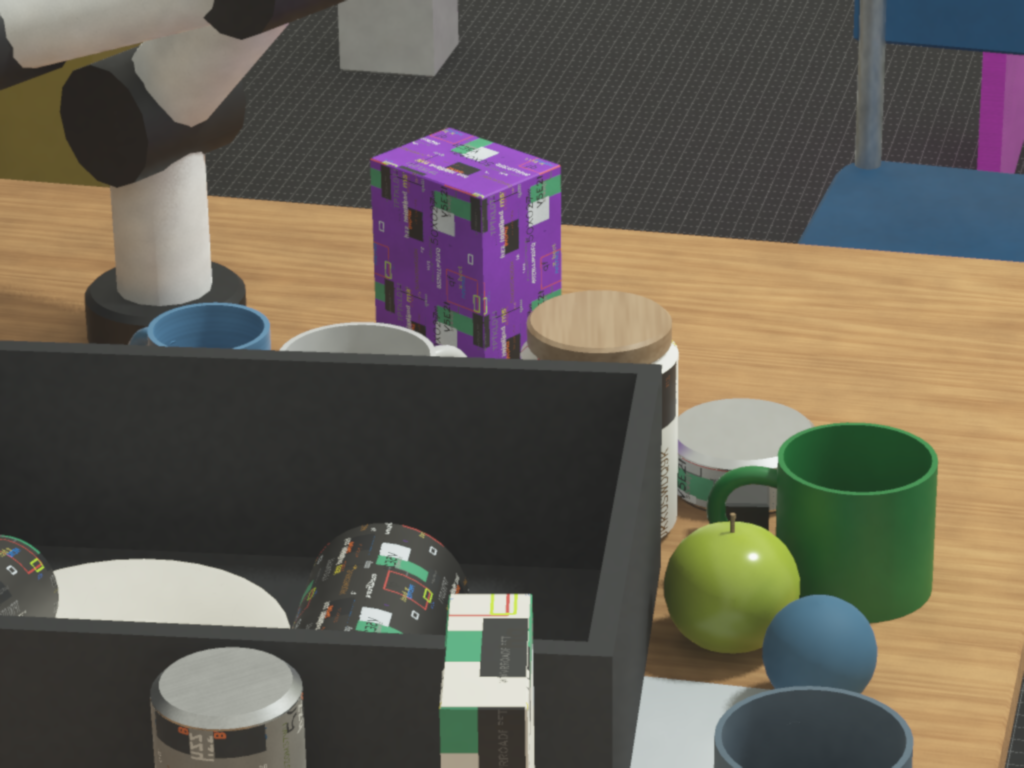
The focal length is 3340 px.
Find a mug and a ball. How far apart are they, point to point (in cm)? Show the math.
Mug: at (852, 529), depth ≈ 170.7 cm
Ball: at (820, 645), depth ≈ 162.1 cm
Difference across the image ≈ 5.8 cm
Depth difference = 170.7 - 162.1 = 8.6 cm
Total distance = √(difference across the image² + depth difference²) = √(5.8² + 8.6²) = 10.4 cm
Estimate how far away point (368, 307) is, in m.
2.096
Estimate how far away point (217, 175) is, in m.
4.809
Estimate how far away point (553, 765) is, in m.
1.496
